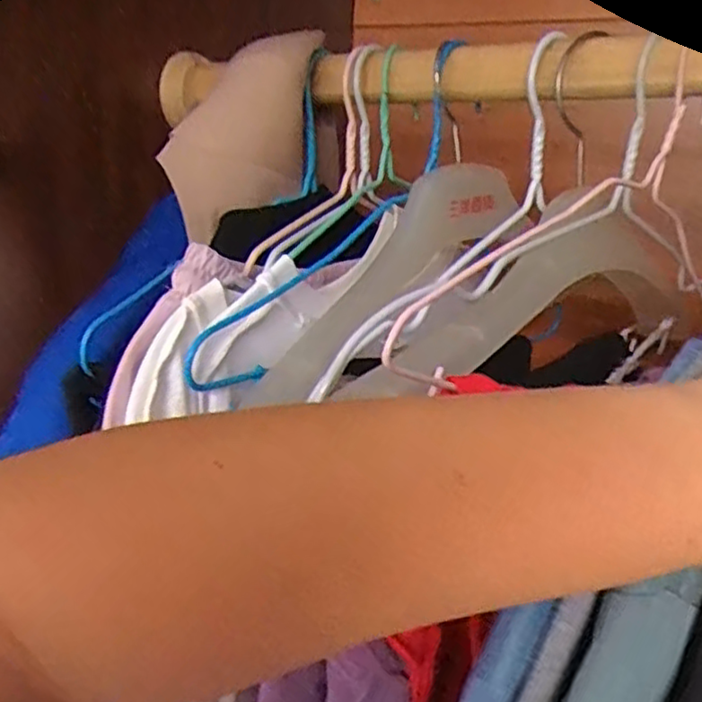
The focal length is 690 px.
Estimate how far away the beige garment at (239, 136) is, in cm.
46.7
